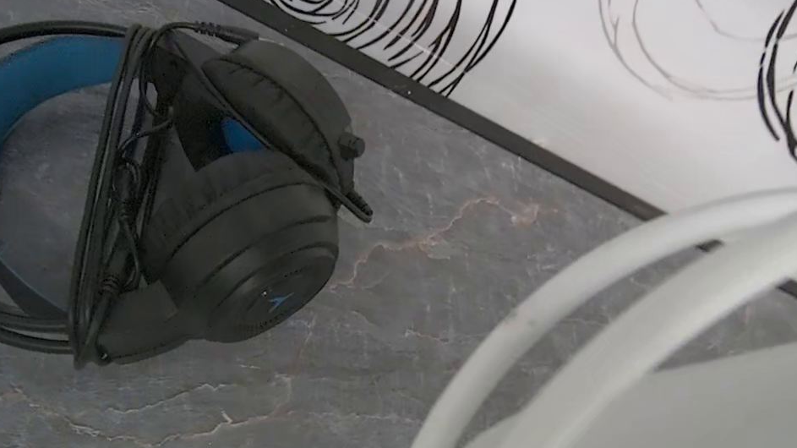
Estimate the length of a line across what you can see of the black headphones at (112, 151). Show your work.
Physical span ≈ 17.6 cm
Endpoints: (102, 24), (131, 360)
Apparent span = √((131 − 102)² + (360 − 24)²) = 337 px
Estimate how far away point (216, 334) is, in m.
0.284
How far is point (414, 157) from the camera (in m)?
0.436
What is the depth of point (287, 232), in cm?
26.1
